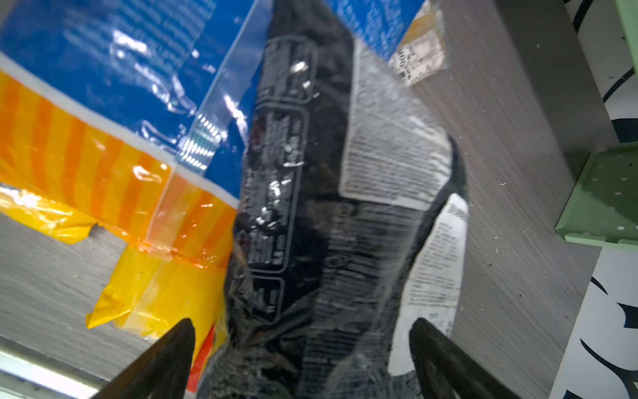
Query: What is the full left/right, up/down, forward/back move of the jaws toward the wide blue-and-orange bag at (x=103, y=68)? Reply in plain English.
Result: Reaching the wide blue-and-orange bag at (x=103, y=68) means the fingers travel 72 millimetres to the left, 91 millimetres up and 32 millimetres forward.
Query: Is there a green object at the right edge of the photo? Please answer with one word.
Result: Yes
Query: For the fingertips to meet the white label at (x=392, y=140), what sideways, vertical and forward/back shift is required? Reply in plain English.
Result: In gripper coordinates, the offset from the fingertips to the white label at (x=392, y=140) is 40 millimetres to the right, 66 millimetres up and 37 millimetres forward.
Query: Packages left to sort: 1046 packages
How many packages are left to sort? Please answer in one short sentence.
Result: There are 1046 packages left to sort.
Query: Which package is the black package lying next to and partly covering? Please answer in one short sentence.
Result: The black package is lying next to and partly covering the blue-and-orange package.
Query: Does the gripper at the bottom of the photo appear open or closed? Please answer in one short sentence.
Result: The gripper appears to be open.
